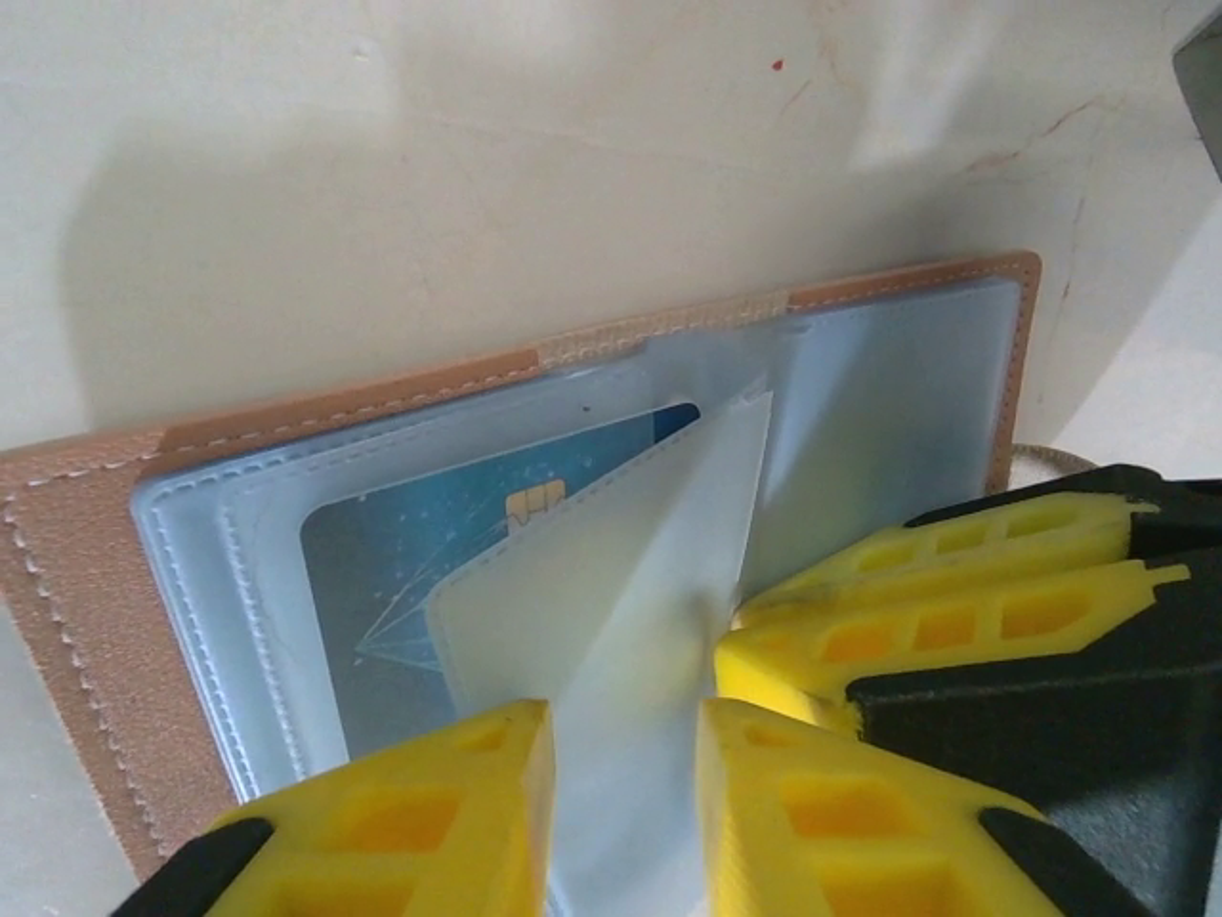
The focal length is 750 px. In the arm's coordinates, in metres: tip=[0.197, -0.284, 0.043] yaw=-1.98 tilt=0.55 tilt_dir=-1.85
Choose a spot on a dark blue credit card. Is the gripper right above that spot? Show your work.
Dark blue credit card: at (411, 554)
Spot straight below the gripper: (563, 666)
Error right in the picture ≈ -0.018 m
Error up in the picture ≈ 0.023 m
Picture right, in the arm's axes = (cos(yaw), sin(yaw)) = (cos(-1.98), sin(-1.98)) = (-0.398, -0.917)
Picture up, in the arm's axes = (-sin(yaw), cos(yaw)) = (0.917, -0.398)
Move = error right × picture right + error up × picture up = -0.018 × (-0.398, -0.917) + 0.023 × (0.917, -0.398) = (0.028, 0.007) m
New position = tip + move = (0.197, -0.284) + (0.028, 0.007) = (0.225, -0.277) m
Distance to move = √(0.028² + 0.007²) = 0.029 m
Lined up (within 0.02 m)? 0.029 ≥ 0.02, so no
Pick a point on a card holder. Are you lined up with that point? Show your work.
Card holder: at (96, 574)
Spot straight below the gripper: (563, 666)
Error right in the picture ≈ -0.051 m
Error up in the picture ≈ 0.027 m
Picture right, in the arm's axes = (cos(yaw), sin(yaw)) = (cos(-1.98), sin(-1.98)) = (-0.398, -0.917)
Picture up, in the arm's axes = (-sin(yaw), cos(yaw)) = (0.917, -0.398)
Move = error right × picture right + error up × picture up = -0.051 × (-0.398, -0.917) + 0.027 × (0.917, -0.398) = (0.045, 0.036) m
New position = tip + move = (0.197, -0.284) + (0.045, 0.036) = (0.242, -0.248) m
Distance to move = √(0.045² + 0.036²) = 0.058 m
Lined up (within 0.02 m)? 0.058 ≥ 0.02, so no
